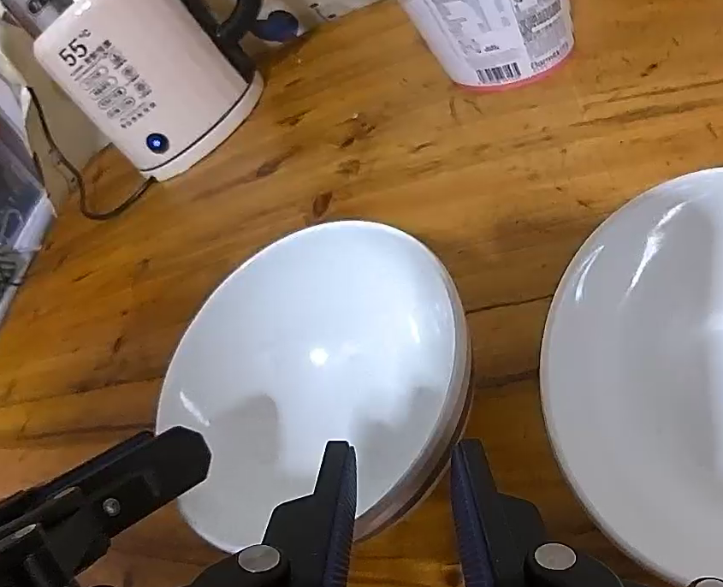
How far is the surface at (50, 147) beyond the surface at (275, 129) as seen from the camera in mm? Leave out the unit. 162
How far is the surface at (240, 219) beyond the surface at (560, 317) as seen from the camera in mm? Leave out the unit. 215
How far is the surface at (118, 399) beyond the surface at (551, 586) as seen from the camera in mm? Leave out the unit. 232
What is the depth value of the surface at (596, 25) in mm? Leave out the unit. 287
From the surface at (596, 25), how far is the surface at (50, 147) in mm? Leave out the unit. 597
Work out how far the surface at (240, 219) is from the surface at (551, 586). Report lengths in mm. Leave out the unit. 305
